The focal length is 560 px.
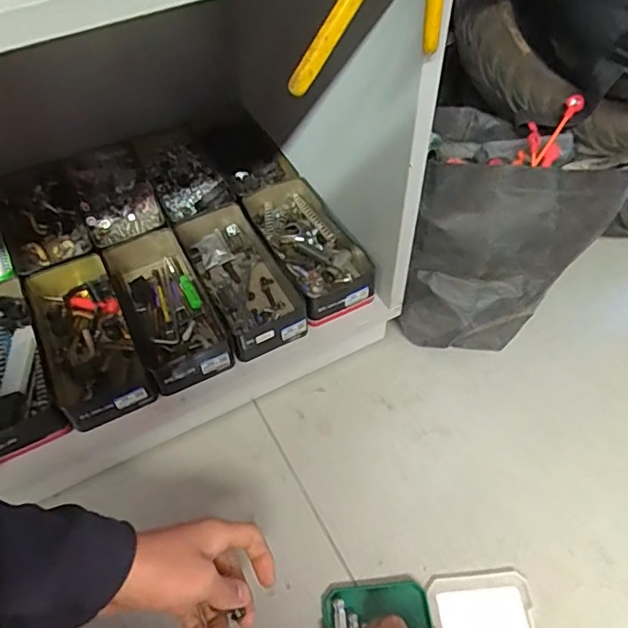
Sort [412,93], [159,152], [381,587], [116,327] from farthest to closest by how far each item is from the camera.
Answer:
[159,152] → [116,327] → [381,587] → [412,93]

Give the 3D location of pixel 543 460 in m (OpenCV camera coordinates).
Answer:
(0.252, 0.162, 0.617)

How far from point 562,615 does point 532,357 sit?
29.3 centimetres

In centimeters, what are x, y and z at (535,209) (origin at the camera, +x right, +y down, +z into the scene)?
(24.1, -11.3, 61.0)

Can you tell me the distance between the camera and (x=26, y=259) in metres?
0.698

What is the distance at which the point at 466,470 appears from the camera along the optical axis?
0.611 m

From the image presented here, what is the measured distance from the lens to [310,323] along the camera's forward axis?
2.048 ft

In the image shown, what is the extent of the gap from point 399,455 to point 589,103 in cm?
47.0

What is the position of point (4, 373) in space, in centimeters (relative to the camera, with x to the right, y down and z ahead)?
(-31.7, 6.1, 57.5)

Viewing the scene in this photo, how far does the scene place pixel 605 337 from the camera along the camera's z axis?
72.7 centimetres

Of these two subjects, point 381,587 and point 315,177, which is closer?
point 381,587

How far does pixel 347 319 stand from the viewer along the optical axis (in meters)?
0.642

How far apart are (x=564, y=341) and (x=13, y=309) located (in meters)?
0.669

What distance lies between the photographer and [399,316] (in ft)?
2.237

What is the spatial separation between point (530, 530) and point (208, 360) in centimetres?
36.9

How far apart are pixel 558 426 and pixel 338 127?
0.417 metres

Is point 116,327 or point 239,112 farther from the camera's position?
point 239,112

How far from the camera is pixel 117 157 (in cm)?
77.4

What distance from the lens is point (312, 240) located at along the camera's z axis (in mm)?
691

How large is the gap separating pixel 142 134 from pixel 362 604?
652 mm

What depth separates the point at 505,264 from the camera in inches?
25.05

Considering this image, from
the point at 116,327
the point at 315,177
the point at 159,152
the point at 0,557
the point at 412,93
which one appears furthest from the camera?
the point at 159,152

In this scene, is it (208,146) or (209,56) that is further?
(208,146)
